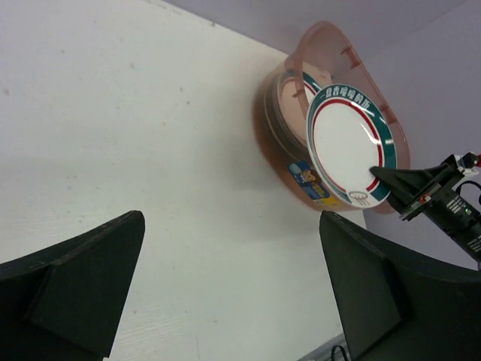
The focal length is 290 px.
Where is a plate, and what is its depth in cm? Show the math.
Pixel: (349, 137)
Endpoints: (327, 86), (374, 205)
Size in pixels = sqrt((374 - 327)**2 + (205 - 86)**2) = 128 px
Real size ~ 20.1 cm
Depth = focal length * real size / size in pixels = 290 * 20.1 / 128 = 45.5 cm
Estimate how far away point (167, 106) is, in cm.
49.7
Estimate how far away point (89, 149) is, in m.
0.399
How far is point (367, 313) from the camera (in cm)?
9.5
